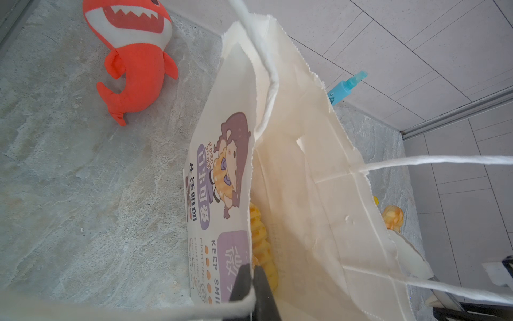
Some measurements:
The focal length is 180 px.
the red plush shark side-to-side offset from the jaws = left 17.8 cm
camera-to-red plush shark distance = 27.7 cm
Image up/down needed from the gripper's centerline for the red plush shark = up
